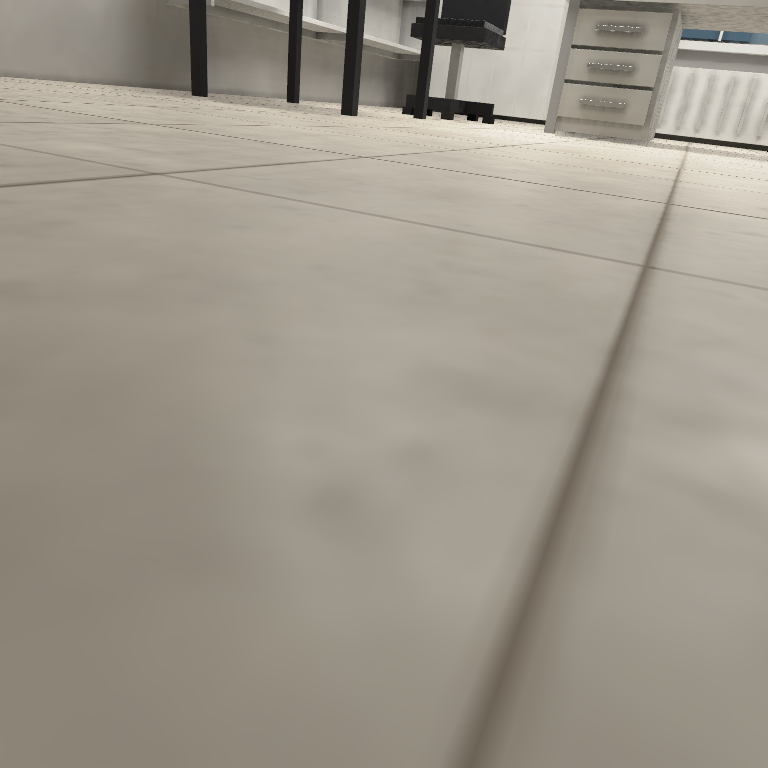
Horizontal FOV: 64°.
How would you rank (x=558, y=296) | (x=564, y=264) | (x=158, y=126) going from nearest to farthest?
(x=558, y=296) < (x=564, y=264) < (x=158, y=126)

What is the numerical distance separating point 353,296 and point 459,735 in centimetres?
25.3

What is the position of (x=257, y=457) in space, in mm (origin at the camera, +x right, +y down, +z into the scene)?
(-37, 22, 181)

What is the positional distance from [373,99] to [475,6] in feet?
6.720

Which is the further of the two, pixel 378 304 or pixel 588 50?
pixel 588 50

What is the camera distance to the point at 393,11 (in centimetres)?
578.1

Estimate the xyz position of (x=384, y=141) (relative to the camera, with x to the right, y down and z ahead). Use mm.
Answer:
(1, -598, 1505)

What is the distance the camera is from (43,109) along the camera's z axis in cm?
131.2

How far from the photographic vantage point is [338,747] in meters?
0.104

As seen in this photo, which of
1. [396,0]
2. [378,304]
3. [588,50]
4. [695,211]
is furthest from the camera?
[396,0]

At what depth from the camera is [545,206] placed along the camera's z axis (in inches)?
29.10

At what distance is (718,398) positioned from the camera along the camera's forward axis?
0.843 ft

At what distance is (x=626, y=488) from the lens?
0.186 metres

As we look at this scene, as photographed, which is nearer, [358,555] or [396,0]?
[358,555]

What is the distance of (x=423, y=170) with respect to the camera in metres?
0.974

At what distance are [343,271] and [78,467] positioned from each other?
23.7cm

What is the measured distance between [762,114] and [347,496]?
6.740 meters

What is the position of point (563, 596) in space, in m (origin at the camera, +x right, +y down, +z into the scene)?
(0.042, 0.049, 0.142)

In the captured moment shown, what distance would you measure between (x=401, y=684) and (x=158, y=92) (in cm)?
357.6

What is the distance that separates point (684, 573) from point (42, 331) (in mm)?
244

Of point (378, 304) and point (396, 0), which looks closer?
point (378, 304)

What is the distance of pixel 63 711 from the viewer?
0.342 feet

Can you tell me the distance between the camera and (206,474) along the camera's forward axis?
17.1 centimetres
